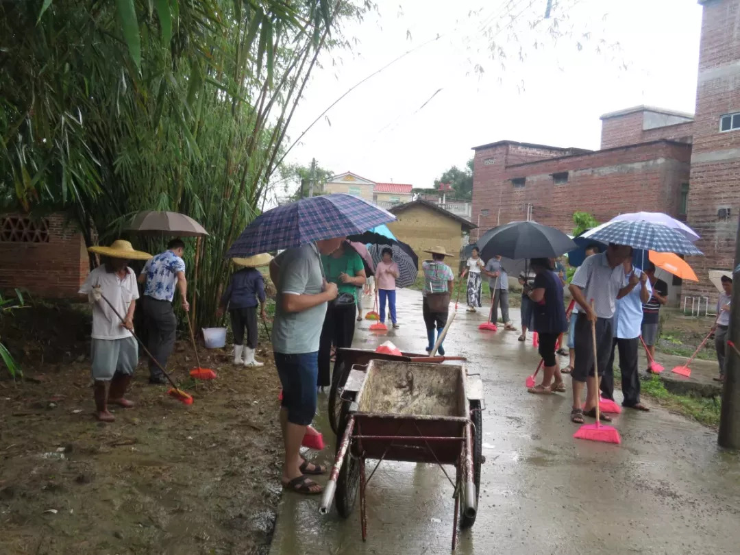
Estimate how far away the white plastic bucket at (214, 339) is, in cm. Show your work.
Edge pixels: (203, 337), (226, 337)
Actual size ≈ 27.3 cm
Size in the image = 226 - 203 = 23 px
Focal length ≈ 590 px
Distance from the camera = focal length · actual size / size in the image = 590 · 27.3 / 23 = 700.3 cm
